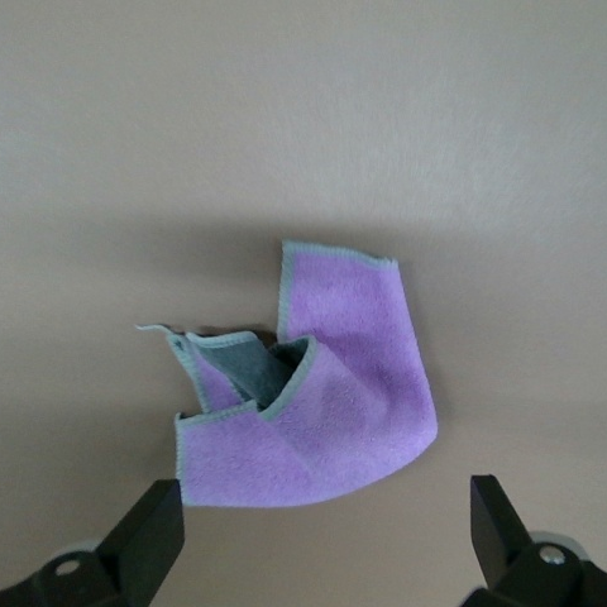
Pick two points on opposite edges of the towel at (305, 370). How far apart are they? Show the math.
True size ≈ 13.2 cm
Endpoints: (197, 395), (417, 346)
Apparent size = √((417 - 197)² + (395 - 346)²) = 225 px
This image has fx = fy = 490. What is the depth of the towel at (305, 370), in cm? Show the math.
Depth = focal length · true size / apparent size = 490 · 13.2 / 225 = 28.7 cm
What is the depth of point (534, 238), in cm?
27.1
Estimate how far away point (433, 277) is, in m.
0.276
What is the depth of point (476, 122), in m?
0.259
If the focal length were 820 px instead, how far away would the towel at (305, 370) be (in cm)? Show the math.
Depth = focal length · true size / apparent size = 820 · 13.2 / 225 = 48.1 cm
